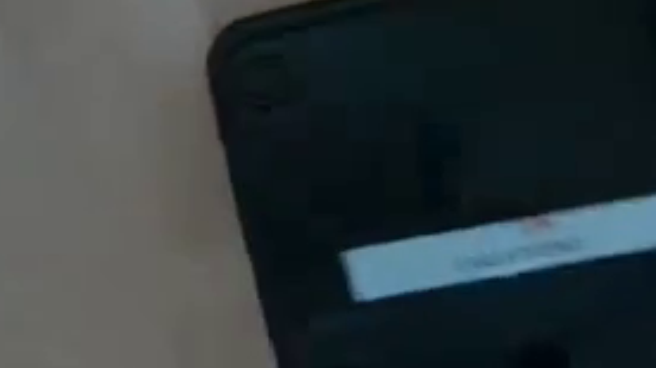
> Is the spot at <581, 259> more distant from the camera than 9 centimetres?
Yes.
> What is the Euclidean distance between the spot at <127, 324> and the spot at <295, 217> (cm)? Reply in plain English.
About 5.6 centimetres apart.
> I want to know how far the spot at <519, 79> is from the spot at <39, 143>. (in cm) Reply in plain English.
They're about 11.1 centimetres apart.
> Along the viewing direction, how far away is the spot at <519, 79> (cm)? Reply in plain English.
16.9 centimetres from the camera.
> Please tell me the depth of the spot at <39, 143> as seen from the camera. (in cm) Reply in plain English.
Roughly 19.3 centimetres.
